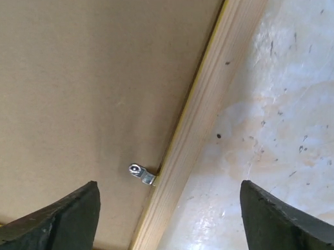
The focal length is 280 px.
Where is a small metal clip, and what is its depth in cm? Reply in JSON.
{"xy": [141, 174], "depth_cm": 16.8}
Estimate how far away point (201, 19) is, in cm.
12.9
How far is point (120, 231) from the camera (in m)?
0.196
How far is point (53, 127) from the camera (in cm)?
16.2
